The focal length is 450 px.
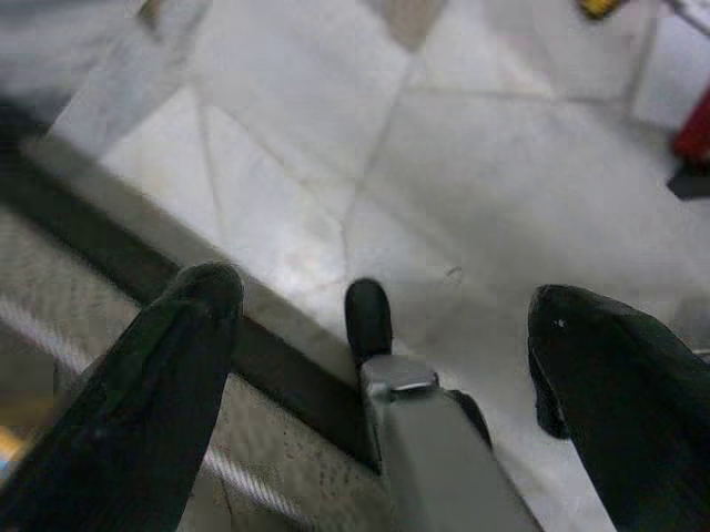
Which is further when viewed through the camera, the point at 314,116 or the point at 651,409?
the point at 314,116

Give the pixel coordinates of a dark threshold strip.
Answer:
[133,277]

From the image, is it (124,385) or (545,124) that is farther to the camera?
(545,124)

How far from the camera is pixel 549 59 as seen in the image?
64.8 cm

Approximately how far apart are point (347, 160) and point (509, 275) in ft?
0.940

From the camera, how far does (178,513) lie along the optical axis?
0.242 ft

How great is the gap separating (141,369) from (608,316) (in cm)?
7.6

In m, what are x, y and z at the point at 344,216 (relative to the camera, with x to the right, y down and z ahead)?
(-0.023, -0.072, 0.648)

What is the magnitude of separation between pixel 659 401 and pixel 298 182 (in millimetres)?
614

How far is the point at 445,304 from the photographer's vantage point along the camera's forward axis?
65.7 centimetres

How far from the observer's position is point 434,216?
0.663 metres

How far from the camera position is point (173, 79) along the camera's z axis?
645 millimetres

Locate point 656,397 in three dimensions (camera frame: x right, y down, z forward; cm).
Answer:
(4.2, 1.8, 6.4)

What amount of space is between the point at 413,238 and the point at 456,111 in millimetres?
195

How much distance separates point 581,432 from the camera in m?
0.082

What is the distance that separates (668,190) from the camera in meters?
0.650

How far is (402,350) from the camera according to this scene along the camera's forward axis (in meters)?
0.658
